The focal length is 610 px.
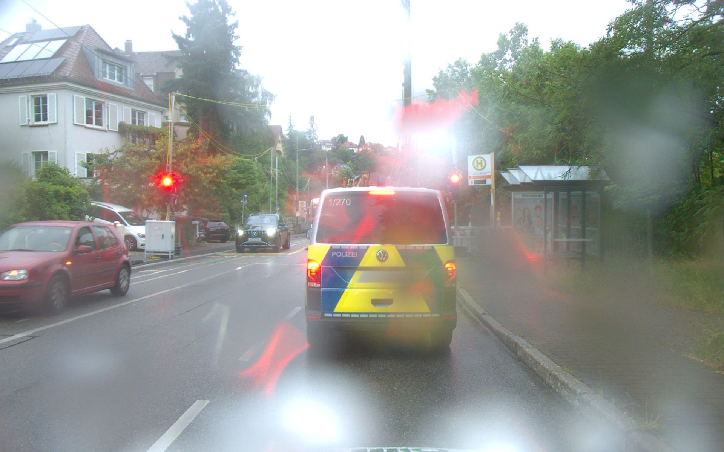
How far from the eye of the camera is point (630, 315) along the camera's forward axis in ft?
31.0

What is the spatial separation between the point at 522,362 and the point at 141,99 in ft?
122

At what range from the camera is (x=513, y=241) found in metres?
19.0

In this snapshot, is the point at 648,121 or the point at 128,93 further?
the point at 128,93

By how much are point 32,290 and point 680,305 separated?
10.4 metres

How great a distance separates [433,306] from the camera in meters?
6.98

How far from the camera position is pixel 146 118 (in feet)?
132

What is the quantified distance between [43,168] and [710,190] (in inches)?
1295

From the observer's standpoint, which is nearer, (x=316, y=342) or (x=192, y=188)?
(x=316, y=342)

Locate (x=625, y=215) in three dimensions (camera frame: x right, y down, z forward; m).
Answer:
(9.33, -0.24, 22.10)

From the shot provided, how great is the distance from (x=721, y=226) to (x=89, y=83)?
32404 mm

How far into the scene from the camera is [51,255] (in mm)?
9943

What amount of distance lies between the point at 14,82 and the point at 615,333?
36.7 m

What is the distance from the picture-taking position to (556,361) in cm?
619

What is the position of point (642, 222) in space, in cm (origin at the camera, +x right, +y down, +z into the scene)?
(1005, 0, 2227)

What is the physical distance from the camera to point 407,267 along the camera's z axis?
701 cm

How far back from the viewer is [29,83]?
1334 inches

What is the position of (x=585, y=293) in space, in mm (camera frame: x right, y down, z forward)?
(4288, 1331, 12006)

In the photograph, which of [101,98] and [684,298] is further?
[101,98]

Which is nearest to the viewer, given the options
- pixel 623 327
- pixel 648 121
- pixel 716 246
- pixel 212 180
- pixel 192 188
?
pixel 623 327

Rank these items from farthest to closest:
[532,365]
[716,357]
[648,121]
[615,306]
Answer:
1. [648,121]
2. [615,306]
3. [532,365]
4. [716,357]

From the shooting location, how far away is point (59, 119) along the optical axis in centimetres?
3367

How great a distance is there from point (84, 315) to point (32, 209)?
35.2 ft
